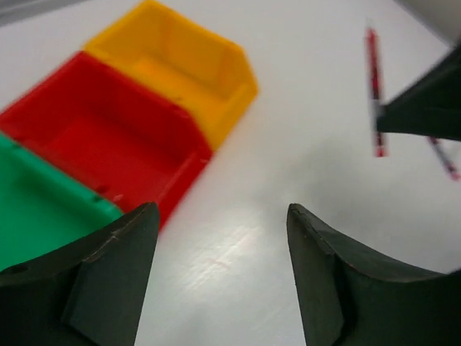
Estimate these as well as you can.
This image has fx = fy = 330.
fingers to the green bin located at (16,204) how far
I need it in cm. Format: JSON Answer: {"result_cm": 28.8}
Where does the red bin located at (107,136) sit laterally compared with the fingertips? I need it in cm. Format: JSON Positive means left. Answer: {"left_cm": 14.4}
How much further along its pointing direction must the tool tip go to reach the level of the red bin located at (107,136)? I need it in cm. Format: JSON Answer: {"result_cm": 19.7}
